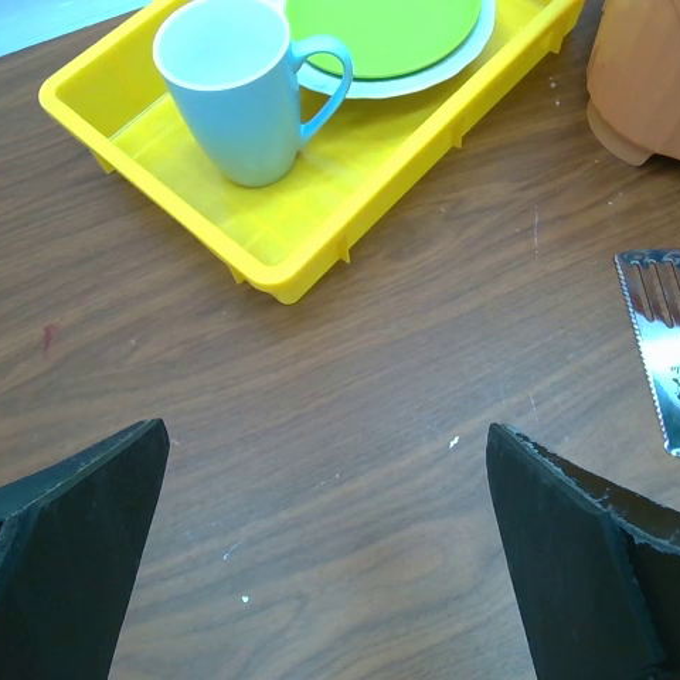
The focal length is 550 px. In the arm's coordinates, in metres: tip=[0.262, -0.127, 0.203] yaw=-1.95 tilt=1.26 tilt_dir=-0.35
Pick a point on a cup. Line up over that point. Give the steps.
Cup: at (227, 57)
Where the gripper would land: (366, 517)
Offset right in the picture ≈ -0.079 m
Offset up in the picture ≈ 0.269 m
Picture right, in the arm's axes = (cos(yaw), sin(yaw)) = (cos(-1.95), sin(-1.95)) = (-0.370, -0.929)
Picture up, in the arm's axes = (-sin(yaw), cos(yaw)) = (0.929, -0.370)
Move = offset right · picture right + offset up · picture up = -0.079 · (-0.370, -0.929) + 0.269 · (0.929, -0.370) = (0.279, -0.026) m
Goal = tip + move = (0.262, -0.127) + (0.279, -0.026) = (0.541, -0.153) m
Length of the move = √(0.279² + (-0.026)²) = 0.280 m
Already lined up (within 0.02 m)? 0.280 ≥ 0.02, so no
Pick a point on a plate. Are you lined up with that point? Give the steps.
Plate: at (312, 78)
Where the gripper would land: (366, 517)
Offset right in the picture ≈ -0.032 m
Offset up in the picture ≈ 0.300 m
Picture right, in the arm's axes = (cos(yaw), sin(yaw)) = (cos(-1.95), sin(-1.95)) = (-0.370, -0.929)
Picture up, in the arm's axes = (-sin(yaw), cos(yaw)) = (0.929, -0.370)
Move = offset right · picture right + offset up · picture up = -0.032 · (-0.370, -0.929) + 0.300 · (0.929, -0.370) = (0.291, -0.081) m
Goal = tip + move = (0.262, -0.127) + (0.291, -0.081) = (0.553, -0.208) m
Length of the move = √(0.291² + (-0.081)²) = 0.302 m
Lined up (within 0.02 m)? 0.302 ≥ 0.02, so no
